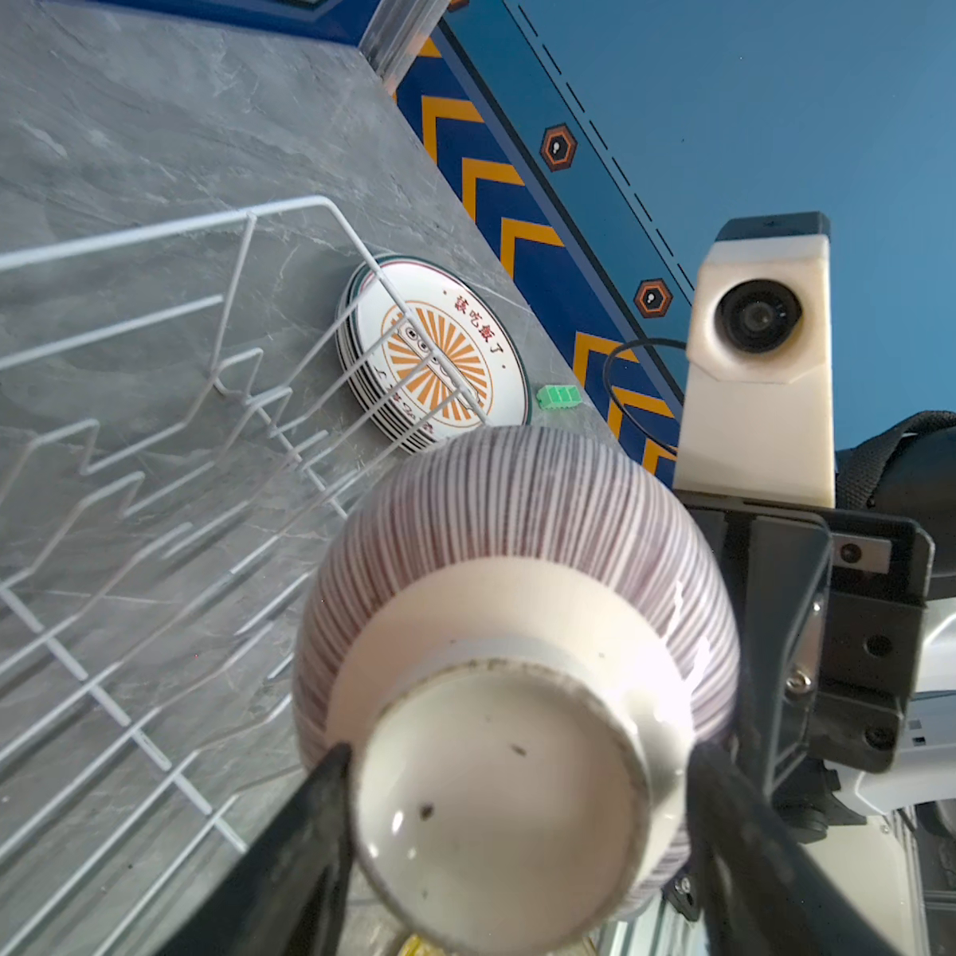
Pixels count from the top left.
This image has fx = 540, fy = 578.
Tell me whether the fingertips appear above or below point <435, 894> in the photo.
Above.

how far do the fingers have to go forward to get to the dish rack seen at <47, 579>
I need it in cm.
14.2 centimetres forward.

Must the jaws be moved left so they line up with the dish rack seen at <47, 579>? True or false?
true

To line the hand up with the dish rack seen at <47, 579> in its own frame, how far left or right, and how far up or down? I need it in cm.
21.8 centimetres left, then 6.6 centimetres down.

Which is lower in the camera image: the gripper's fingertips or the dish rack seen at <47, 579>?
The gripper's fingertips.

